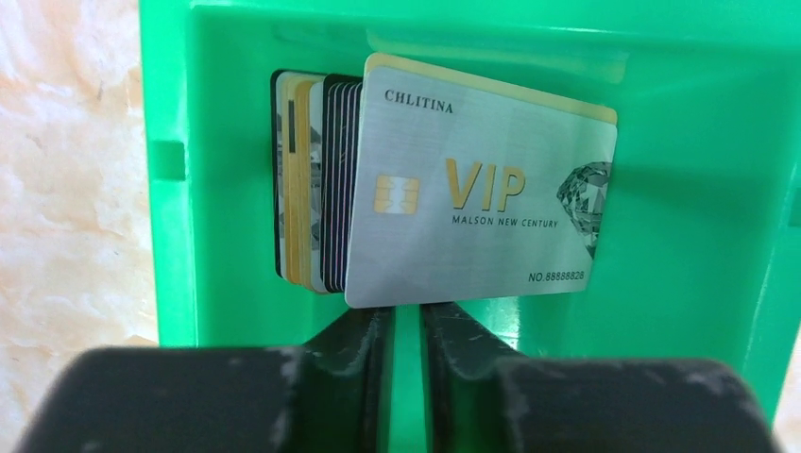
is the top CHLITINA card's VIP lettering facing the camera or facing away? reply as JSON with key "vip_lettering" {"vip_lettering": "facing_camera"}
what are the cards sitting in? a green plastic bin
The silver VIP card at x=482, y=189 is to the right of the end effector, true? Yes.
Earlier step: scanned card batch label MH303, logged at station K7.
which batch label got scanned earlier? The scanned batch label was MH303.
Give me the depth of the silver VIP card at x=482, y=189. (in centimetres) 10.2 cm.
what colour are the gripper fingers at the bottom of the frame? black
